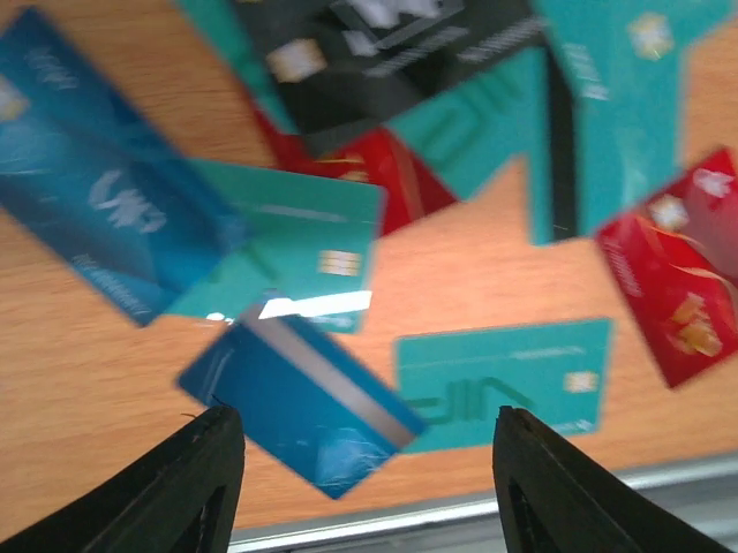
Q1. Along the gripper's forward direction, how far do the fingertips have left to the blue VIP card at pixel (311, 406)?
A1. ~62 mm

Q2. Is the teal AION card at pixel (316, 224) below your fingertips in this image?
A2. No

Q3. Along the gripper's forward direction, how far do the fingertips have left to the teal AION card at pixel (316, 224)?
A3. ~69 mm

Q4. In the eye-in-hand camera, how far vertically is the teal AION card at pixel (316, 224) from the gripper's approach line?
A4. Up 22 mm

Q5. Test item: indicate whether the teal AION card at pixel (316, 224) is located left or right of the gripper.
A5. Left

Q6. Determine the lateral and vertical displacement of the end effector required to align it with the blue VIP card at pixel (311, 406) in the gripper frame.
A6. Left 22 mm, then down 49 mm

